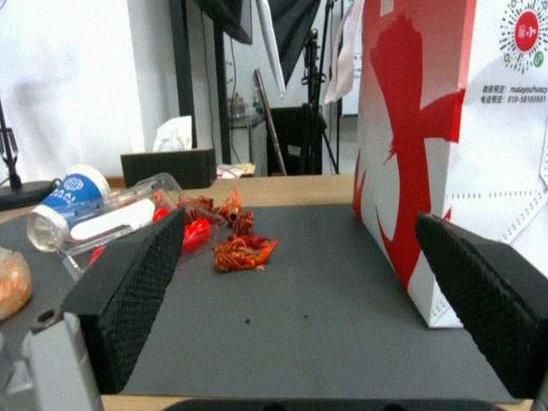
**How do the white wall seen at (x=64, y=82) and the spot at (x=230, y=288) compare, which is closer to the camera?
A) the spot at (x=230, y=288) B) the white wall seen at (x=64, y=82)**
A

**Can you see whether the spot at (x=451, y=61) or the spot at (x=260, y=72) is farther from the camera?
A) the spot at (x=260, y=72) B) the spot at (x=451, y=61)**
A

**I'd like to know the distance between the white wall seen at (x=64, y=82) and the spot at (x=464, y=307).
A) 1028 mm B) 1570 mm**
A

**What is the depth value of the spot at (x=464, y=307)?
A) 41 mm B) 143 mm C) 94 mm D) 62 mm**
C

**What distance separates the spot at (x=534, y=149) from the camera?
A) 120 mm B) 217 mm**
B

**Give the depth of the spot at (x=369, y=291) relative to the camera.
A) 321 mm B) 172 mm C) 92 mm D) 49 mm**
A

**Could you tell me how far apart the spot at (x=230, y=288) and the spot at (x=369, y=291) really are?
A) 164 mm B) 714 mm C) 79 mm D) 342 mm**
A

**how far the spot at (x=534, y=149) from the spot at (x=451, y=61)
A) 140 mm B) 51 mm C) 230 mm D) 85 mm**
D

